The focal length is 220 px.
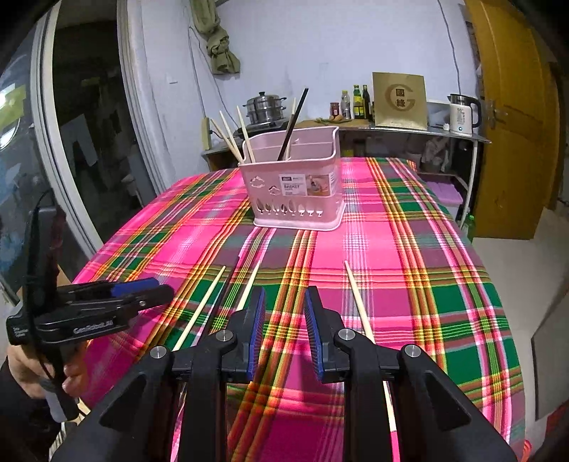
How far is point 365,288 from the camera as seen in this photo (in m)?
0.221

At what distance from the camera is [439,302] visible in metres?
0.179

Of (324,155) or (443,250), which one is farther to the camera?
(324,155)

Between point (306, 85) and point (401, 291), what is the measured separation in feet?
5.292

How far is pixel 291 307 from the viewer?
0.220 metres

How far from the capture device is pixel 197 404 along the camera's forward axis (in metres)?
0.044

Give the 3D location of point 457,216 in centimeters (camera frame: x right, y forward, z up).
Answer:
(115.4, 110.2, 14.3)

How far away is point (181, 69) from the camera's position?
3.266 ft

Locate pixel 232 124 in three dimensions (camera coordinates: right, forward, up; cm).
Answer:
(-41.4, 158.2, 93.0)

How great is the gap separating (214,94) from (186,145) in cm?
49.8

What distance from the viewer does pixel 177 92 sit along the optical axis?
3.396 feet

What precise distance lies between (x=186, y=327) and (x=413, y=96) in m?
1.267

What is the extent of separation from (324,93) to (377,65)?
0.459 meters

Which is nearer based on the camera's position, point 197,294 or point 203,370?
point 203,370

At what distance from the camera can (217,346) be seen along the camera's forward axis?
2.74 inches

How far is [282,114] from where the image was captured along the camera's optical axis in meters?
1.287

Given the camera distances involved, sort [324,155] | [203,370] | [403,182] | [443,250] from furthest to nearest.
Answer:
[403,182] > [324,155] > [443,250] > [203,370]

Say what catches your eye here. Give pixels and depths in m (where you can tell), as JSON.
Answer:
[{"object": "pale chopstick", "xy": [355, 294], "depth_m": 0.215}, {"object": "kettle", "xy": [462, 113]}]
